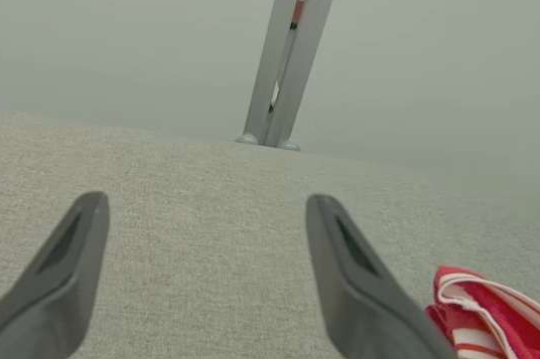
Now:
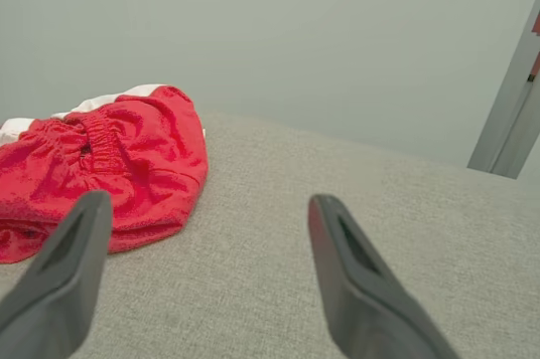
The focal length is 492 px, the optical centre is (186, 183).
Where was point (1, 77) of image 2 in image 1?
out of view
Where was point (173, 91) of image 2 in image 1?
out of view
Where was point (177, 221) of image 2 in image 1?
out of view
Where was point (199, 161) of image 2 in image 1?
out of view
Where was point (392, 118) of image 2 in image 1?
[165, 86]
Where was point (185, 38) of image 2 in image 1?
out of view
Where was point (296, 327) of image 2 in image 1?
out of view
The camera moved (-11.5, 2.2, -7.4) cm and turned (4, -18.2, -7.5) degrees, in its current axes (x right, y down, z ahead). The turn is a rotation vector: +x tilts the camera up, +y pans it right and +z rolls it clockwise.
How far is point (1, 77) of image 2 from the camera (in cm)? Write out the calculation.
Same point in image 1: out of view, so can't triangulate
Depth: about 99.4 cm
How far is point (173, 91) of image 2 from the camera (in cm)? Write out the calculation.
Same point in image 1: out of view, so can't triangulate
Depth: about 48.4 cm
